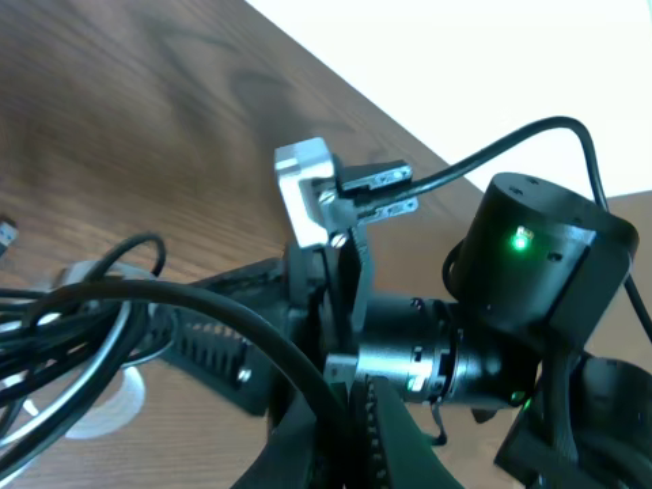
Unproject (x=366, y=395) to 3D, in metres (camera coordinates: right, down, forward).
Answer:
(0.008, 0.028, 0.082)

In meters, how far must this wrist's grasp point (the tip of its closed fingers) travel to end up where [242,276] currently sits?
0.12

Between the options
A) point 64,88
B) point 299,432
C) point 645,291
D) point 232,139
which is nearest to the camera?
point 299,432

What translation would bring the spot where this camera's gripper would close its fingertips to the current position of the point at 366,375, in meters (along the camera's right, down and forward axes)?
(0.015, 0.028, 0.111)

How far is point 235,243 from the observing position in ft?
1.50

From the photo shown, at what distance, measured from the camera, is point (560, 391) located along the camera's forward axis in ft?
0.61

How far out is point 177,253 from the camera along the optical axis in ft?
1.34

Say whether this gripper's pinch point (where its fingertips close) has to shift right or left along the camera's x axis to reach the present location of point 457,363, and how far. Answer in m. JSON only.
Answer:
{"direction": "right", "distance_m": 0.060}

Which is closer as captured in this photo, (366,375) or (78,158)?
(366,375)

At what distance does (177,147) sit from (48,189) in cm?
11.8

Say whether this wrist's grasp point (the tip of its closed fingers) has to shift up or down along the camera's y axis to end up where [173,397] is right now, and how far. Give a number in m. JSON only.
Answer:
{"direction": "down", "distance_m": 0.099}

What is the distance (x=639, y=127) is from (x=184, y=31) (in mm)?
692

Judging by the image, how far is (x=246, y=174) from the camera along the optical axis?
47.6cm

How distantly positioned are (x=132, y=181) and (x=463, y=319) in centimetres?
30.2

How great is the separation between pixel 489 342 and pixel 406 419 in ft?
0.53

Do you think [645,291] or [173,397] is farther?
[645,291]

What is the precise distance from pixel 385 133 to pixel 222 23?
30.0 cm

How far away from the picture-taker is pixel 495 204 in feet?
0.62

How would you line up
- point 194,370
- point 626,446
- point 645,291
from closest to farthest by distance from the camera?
point 626,446, point 194,370, point 645,291

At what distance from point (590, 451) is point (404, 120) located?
2.006 feet

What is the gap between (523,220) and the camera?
0.590 feet

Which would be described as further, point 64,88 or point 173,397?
point 173,397

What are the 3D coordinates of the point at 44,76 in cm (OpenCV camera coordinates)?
(-21.4, -12.7, 34.3)

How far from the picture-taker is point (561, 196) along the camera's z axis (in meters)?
0.19

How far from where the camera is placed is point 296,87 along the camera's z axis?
1.803ft

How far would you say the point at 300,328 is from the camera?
0.19 m

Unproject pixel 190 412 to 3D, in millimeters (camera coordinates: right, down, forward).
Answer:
(-120, 150, 399)
